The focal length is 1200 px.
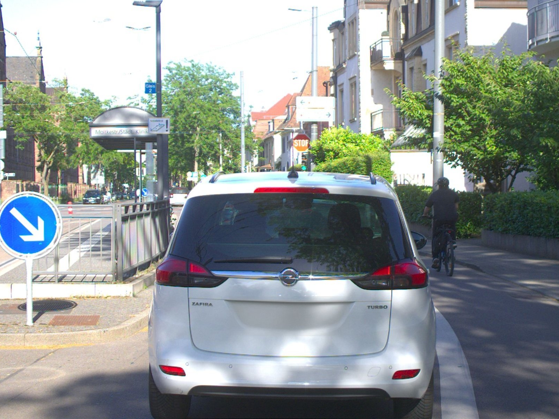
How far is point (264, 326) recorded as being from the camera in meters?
6.98

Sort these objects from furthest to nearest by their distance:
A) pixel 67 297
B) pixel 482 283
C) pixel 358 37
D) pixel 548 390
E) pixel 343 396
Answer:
pixel 358 37
pixel 482 283
pixel 67 297
pixel 548 390
pixel 343 396

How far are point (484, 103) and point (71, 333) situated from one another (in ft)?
73.7

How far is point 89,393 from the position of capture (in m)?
8.84

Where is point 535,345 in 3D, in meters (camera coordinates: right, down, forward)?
(2.51, 1.33, 11.81)

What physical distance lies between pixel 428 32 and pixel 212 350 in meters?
52.7

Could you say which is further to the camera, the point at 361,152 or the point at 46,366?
the point at 361,152

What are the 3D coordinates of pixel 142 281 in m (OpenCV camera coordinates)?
(-1.74, 0.91, 15.16)

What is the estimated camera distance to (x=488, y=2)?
4670cm

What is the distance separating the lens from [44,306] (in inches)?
548

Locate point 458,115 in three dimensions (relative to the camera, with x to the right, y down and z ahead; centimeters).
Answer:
(478, -251, 3210)

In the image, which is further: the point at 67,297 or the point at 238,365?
the point at 67,297

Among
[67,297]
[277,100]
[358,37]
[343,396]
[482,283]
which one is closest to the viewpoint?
[343,396]

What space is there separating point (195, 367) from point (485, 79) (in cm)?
2528

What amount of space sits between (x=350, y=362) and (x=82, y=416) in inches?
83.2

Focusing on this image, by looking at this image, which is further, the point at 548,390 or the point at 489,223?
the point at 489,223

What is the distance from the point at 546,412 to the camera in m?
8.51

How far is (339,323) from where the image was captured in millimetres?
6791

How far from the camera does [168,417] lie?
7.50 m

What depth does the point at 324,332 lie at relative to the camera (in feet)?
22.7

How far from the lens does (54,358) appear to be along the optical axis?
1072 centimetres

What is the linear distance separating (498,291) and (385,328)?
11.2 metres

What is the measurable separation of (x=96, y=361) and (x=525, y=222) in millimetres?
16952
